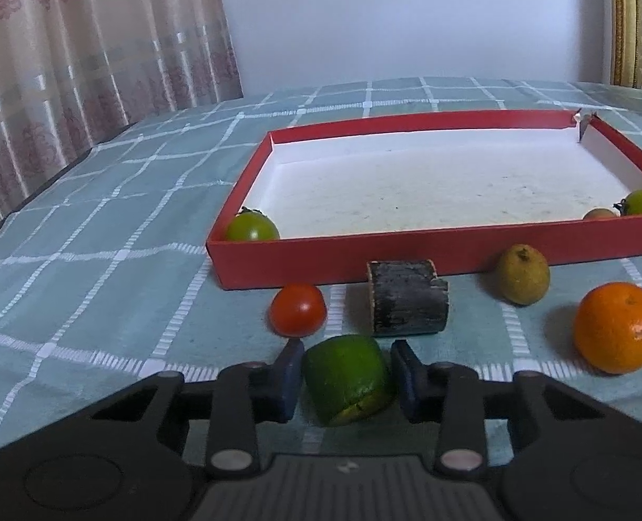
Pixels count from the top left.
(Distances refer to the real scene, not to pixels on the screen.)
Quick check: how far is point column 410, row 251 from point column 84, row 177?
Best guess: 49.1 cm.
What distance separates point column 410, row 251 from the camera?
19.2 cm from the camera.
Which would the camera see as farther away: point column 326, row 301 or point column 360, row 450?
Farther: point column 326, row 301
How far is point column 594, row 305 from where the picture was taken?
Roughly 13.6 cm.
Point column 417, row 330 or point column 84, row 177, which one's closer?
I'd say point column 417, row 330.
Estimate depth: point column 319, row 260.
Depth: 20.2 cm.
